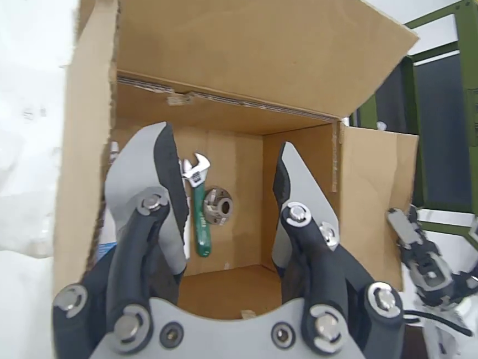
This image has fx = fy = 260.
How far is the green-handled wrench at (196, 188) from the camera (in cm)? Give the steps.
Real span ≈ 15.0 cm
Endpoints: (196, 153), (197, 253)
Apparent span = √((197 - 196)² + (253 - 153)²) = 100 px
Depth = focal length · real span / apparent span = 260 · 15.0 / 100 = 39.0 cm
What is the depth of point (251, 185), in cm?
45.5
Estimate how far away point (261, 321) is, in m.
0.06
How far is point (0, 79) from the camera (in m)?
0.29
